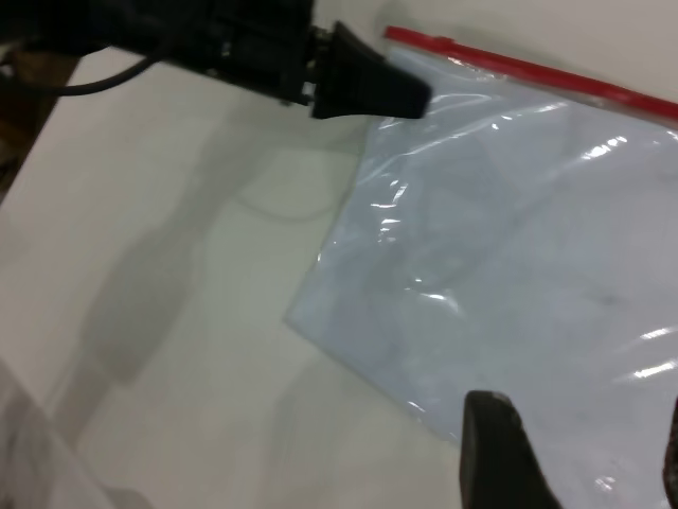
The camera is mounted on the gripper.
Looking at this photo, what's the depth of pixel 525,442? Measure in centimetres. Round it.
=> From the look of it, pixel 525,442 is 10 centimeters from the camera.
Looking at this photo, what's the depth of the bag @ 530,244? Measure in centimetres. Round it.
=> From the look of it, the bag @ 530,244 is 37 centimeters from the camera.
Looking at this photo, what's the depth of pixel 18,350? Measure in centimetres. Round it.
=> From the look of it, pixel 18,350 is 65 centimeters from the camera.
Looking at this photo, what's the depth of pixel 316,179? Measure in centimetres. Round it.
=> From the look of it, pixel 316,179 is 48 centimeters from the camera.
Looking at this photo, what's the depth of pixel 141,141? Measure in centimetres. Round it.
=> From the look of it, pixel 141,141 is 63 centimeters from the camera.
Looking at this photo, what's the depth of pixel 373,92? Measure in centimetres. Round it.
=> From the look of it, pixel 373,92 is 36 centimeters from the camera.
